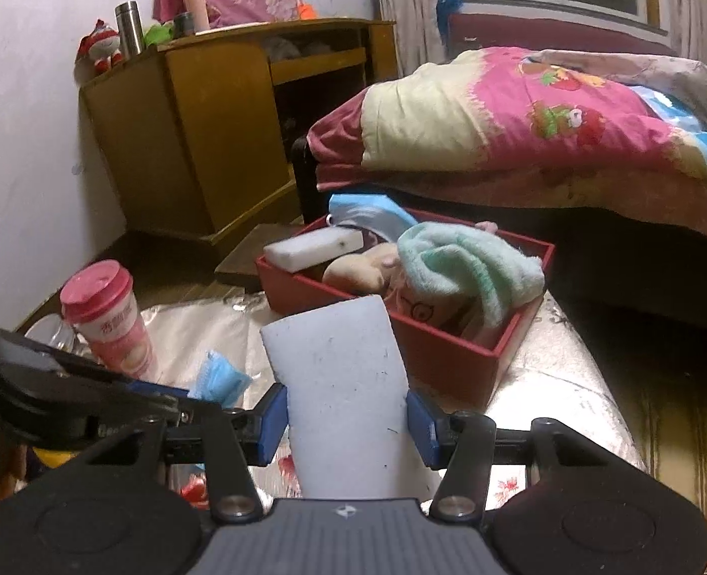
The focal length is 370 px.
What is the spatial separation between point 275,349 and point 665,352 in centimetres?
83.3

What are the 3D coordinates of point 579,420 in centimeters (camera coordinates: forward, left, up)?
(27.2, -20.0, -11.3)

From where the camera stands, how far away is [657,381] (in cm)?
54.7

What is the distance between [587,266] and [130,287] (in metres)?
0.59

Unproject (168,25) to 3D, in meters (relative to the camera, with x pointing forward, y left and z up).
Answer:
(0.782, 0.519, 0.757)

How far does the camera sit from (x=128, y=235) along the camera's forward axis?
3.577 feet

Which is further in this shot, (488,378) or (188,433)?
(488,378)

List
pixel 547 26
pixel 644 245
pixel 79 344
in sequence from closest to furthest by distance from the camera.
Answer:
pixel 79 344 < pixel 644 245 < pixel 547 26

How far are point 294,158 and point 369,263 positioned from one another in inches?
12.12

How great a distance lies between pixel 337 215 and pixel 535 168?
0.27 m

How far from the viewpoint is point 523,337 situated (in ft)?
1.12

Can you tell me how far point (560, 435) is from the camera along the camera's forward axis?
0.245 feet

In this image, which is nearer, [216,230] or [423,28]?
[216,230]

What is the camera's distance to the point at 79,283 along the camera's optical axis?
0.30 m

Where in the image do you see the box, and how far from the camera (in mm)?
(448, 356), 293 mm

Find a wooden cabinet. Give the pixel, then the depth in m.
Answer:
(222, 124), 0.835 m

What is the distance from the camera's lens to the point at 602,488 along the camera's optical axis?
5.2cm

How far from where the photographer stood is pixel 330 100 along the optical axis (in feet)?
5.00

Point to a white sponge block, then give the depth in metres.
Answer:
[343,391], 0.139 metres

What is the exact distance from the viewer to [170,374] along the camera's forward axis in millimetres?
375
